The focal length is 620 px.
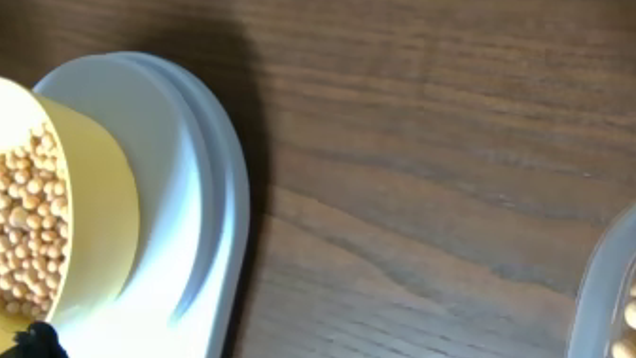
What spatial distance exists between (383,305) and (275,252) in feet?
0.19

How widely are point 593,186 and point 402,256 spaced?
8.0 cm

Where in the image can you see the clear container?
(589,340)

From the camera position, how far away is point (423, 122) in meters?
0.25

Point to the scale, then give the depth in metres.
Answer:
[214, 209], 0.267 metres

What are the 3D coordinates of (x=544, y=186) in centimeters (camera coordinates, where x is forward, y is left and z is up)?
(22.8, -8.6, -0.3)

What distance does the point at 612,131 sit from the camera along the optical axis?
0.22 meters

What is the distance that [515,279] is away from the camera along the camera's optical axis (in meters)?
0.23

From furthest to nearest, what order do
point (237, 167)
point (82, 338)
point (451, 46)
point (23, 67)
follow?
point (23, 67) > point (82, 338) > point (237, 167) > point (451, 46)

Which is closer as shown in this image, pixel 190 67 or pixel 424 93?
pixel 424 93

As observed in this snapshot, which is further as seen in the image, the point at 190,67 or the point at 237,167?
the point at 190,67

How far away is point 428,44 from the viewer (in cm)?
25.2

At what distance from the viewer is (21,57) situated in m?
0.38

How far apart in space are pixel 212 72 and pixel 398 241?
4.97 inches

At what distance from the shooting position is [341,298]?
10.52 inches

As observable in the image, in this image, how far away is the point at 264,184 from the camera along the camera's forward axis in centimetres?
28.9

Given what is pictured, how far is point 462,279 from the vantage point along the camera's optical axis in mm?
242

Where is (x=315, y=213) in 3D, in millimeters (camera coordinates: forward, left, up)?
(275, 1, -15)

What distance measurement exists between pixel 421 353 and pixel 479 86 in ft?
0.36
